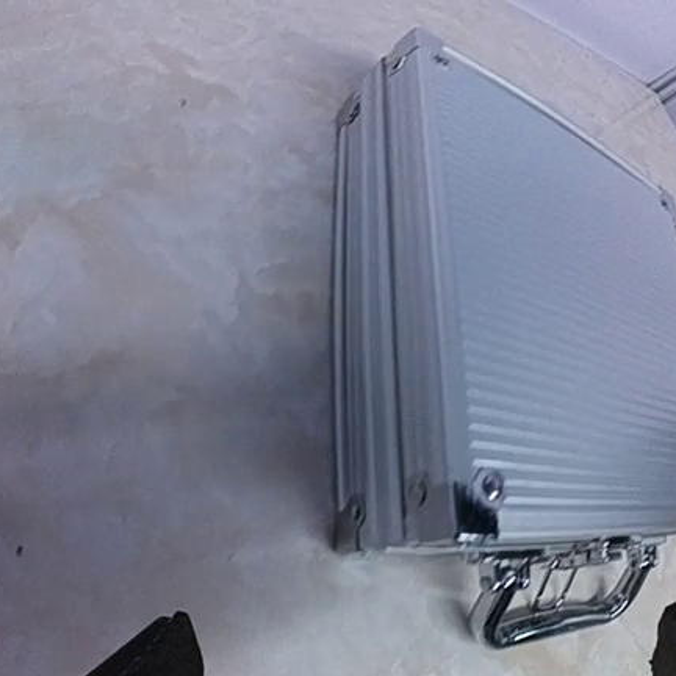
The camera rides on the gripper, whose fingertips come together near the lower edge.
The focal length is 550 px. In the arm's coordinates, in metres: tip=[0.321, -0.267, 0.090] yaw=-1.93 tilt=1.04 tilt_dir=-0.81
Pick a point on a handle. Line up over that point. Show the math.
Handle: at (498, 625)
Where the gripper would land: (265, 633)
Offset right in the image ≈ 0.093 m
Offset up in the image ≈ 0.002 m
Image right, in the arm's axes = (cos(yaw), sin(yaw)) = (cos(-1.93), sin(-1.93)) = (-0.352, -0.936)
Image up, in the arm's axes = (-sin(yaw), cos(yaw)) = (0.936, -0.352)
Move = offset right × image right + offset up × image up = 0.093 × (-0.352, -0.936) + 0.002 × (0.936, -0.352) = (-0.031, -0.088) m
New position = tip + move = (0.321, -0.267) + (-0.031, -0.088) = (0.290, -0.355) m
Distance to move = √((-0.031)² + (-0.088)²) = 0.093 m
Lined up before moving (within 0.02 m)? 0.093 ≥ 0.02, so no
